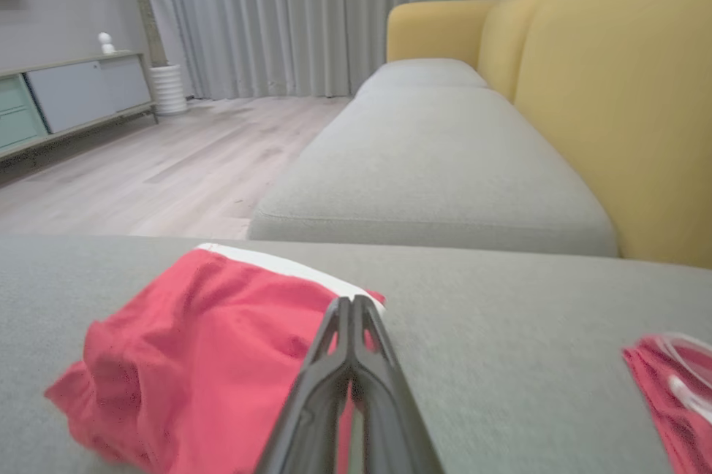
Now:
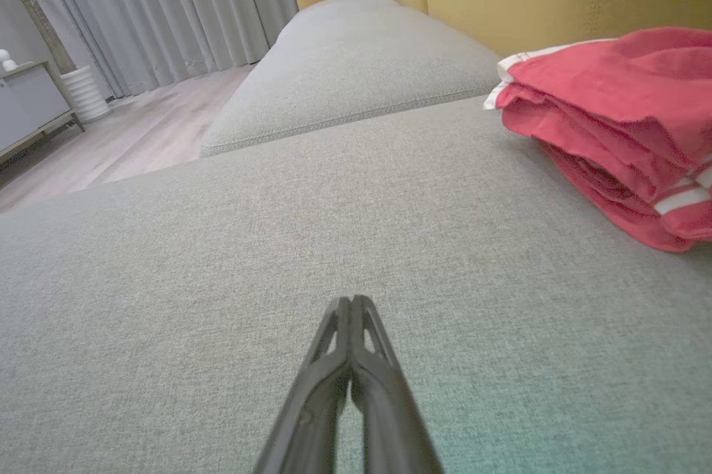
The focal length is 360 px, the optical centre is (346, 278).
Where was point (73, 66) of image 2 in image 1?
[165, 61]
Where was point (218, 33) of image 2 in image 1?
[305, 62]
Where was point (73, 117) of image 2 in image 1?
[152, 108]
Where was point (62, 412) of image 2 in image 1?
out of view
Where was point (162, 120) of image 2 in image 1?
[232, 132]
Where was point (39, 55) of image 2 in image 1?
[137, 45]
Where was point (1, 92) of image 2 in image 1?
[92, 72]
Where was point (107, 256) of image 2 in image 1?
hidden
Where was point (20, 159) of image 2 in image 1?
[92, 135]
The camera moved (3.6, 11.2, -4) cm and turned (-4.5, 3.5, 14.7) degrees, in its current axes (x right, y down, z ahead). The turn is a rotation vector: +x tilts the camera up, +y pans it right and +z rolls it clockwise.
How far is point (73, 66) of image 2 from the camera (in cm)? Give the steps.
Match in image 1: (165, 61)
Lens distortion: too large to triangulate
Estimated depth: about 275.7 cm
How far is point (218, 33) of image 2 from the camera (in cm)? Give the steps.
Match in image 1: (305, 62)
Lens distortion: small
Corrected for the turn = (305, 62) rotated by (4.5, -3.5, -14.7) degrees = (219, 40)
Shift in y = 40 - 33 = 7 px, too small to triangulate
Estimated depth: about 314.6 cm
